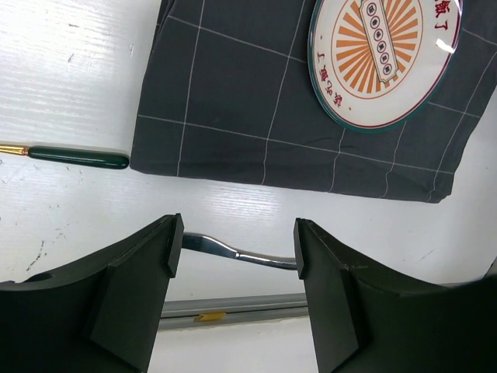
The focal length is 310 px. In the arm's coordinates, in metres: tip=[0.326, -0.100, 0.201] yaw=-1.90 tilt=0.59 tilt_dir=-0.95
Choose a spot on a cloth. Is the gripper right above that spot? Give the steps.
Cloth: at (230, 112)
Spot straight below the gripper: (177, 138)
Offset right in the picture ~ 0.057 m
Offset up in the picture ~ 0.022 m
Picture right, in the arm's axes = (cos(yaw), sin(yaw)) = (cos(-1.90), sin(-1.90)) = (-0.323, -0.946)
Picture up, in the arm's axes = (-sin(yaw), cos(yaw)) = (0.946, -0.323)
Move = offset right * picture right + offset up * picture up = 0.057 * (-0.323, -0.946) + 0.022 * (0.946, -0.323) = (0.002, -0.061) m
Target = tip + move = (0.326, -0.100) + (0.002, -0.061) = (0.328, -0.161) m
Distance to move = sqrt(0.002**2 + (-0.061)**2) = 0.061 m
Lined up (within 0.02 m)? 0.061 >= 0.02, so no
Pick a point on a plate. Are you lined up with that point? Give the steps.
Plate: at (380, 54)
Spot straight below the gripper: (177, 138)
Offset right in the picture ~ 0.237 m
Offset up in the picture ~ 0.079 m
Picture right, in the arm's axes = (cos(yaw), sin(yaw)) = (cos(-1.90), sin(-1.90)) = (-0.323, -0.946)
Picture up, in the arm's axes = (-sin(yaw), cos(yaw)) = (0.946, -0.323)
Move = offset right * picture right + offset up * picture up = 0.237 * (-0.323, -0.946) + 0.079 * (0.946, -0.323) = (-0.002, -0.250) m
Target = tip + move = (0.326, -0.100) + (-0.002, -0.250) = (0.324, -0.350) m
Distance to move = sqrt((-0.002)**2 + (-0.250)**2) = 0.250 m
Lined up (within 0.02 m)? 0.250 >= 0.02, so no
